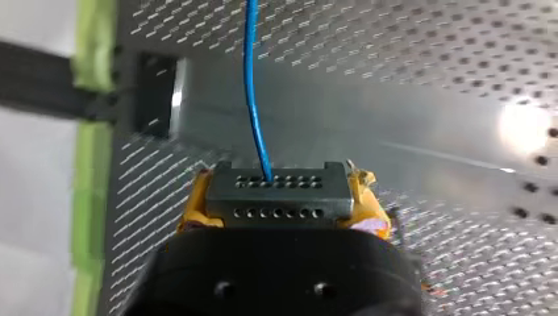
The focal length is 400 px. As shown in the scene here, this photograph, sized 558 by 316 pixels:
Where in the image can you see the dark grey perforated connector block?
[275, 198]

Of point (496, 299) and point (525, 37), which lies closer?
point (525, 37)

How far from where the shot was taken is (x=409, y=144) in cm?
45.2

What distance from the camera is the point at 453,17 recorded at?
41.6 cm

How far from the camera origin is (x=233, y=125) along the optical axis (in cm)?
49.1

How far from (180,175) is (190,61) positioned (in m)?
0.15

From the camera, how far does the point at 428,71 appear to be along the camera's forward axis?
432 mm

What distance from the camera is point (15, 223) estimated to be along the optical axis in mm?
591

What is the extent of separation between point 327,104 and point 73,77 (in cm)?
33.5

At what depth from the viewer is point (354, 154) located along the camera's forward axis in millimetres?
468

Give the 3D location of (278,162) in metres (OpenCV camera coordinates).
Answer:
(-0.003, -0.008, 0.489)

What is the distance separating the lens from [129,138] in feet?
1.72

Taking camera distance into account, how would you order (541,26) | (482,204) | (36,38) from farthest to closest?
(36,38)
(482,204)
(541,26)

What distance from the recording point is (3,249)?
0.61 metres

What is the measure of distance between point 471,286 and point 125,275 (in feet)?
1.50

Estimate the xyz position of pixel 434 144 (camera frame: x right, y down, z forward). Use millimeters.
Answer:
(173, -28, 447)

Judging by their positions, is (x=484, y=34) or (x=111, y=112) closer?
(x=484, y=34)

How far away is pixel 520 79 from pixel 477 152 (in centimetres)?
8.5
